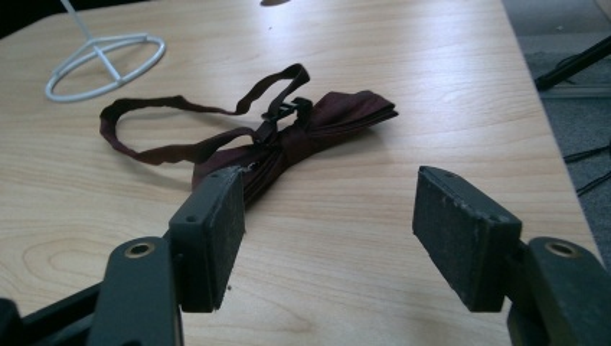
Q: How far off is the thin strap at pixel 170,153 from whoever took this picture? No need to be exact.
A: About 20cm
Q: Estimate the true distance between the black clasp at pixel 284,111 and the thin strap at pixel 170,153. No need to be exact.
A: About 8cm
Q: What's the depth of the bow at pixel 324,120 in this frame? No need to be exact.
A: About 19cm
